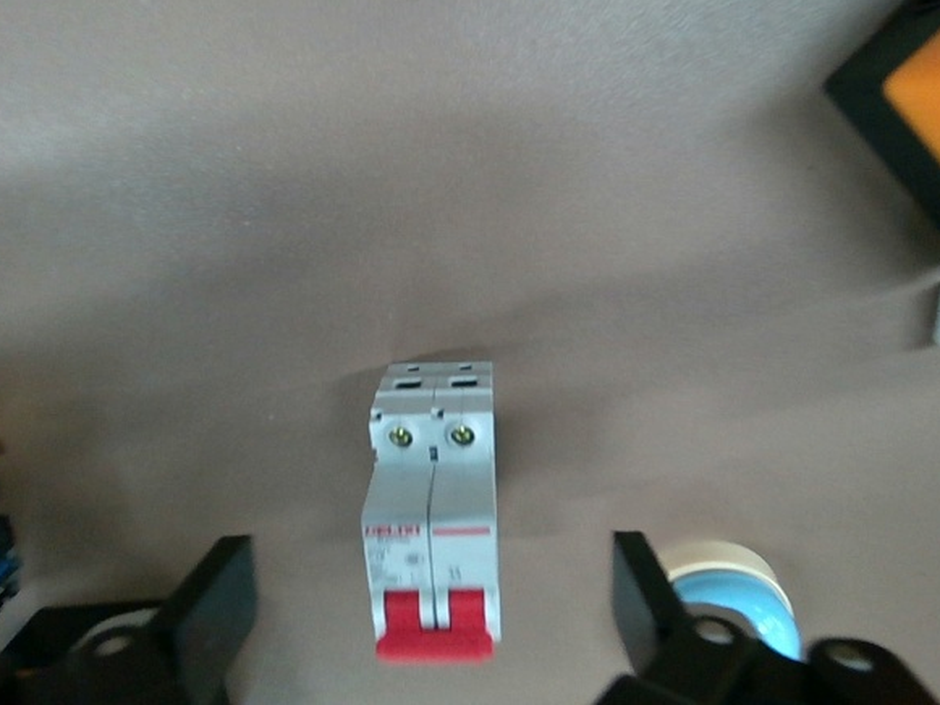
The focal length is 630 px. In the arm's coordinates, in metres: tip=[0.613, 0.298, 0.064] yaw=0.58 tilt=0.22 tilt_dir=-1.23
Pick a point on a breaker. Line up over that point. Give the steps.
Breaker: at (436, 511)
Going straight down, the gripper lands at: (436, 530)
Error right in the picture ≈ -0.001 m
Error up in the picture ≈ 0.003 m
Picture right, in the arm's axes = (cos(yaw), sin(yaw)) = (cos(0.58), sin(0.58)) = (0.836, 0.548)
Picture up, in the arm's axes = (-sin(yaw), cos(yaw)) = (-0.548, 0.836)
Move = error right × picture right + error up × picture up = -0.001 × (0.836, 0.548) + 0.003 × (-0.548, 0.836) = (-0.002, 0.002) m
Goal = tip + move = (0.613, 0.298) + (-0.002, 0.002) = (0.611, 0.300) m
Length of the move = √((-0.002)² + 0.002²) = 0.003 m
Lined up before the move (within 0.02 m)? 0.003 < 0.02, so yes
